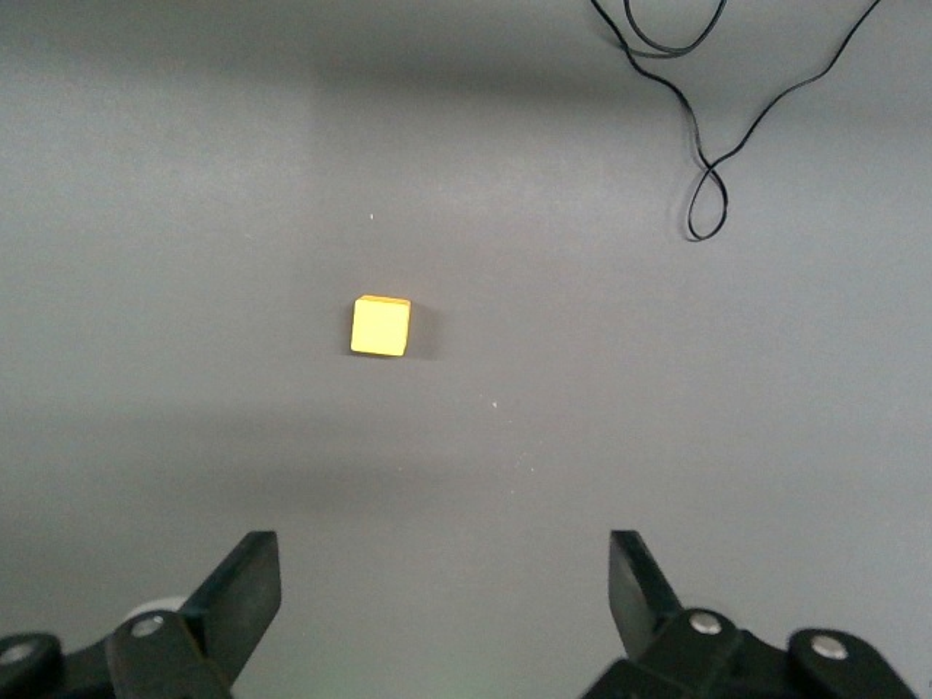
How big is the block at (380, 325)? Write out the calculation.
Physical span: about 5.5 cm
Edges: (377, 354), (383, 298)
Span in pixels = sqrt((383 - 377)^2 + (354 - 298)^2) = 56 px
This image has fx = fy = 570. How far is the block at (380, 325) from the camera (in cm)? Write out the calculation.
Distance = focal length * physical span / span in pixels = 570 * 5.5 / 56 = 56.0 cm
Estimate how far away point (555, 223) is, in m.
0.588
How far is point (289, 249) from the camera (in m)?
0.577
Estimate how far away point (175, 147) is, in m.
0.555
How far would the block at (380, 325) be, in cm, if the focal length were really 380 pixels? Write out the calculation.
Distance = focal length * physical span / span in pixels = 380 * 5.5 / 56 = 37.3 cm
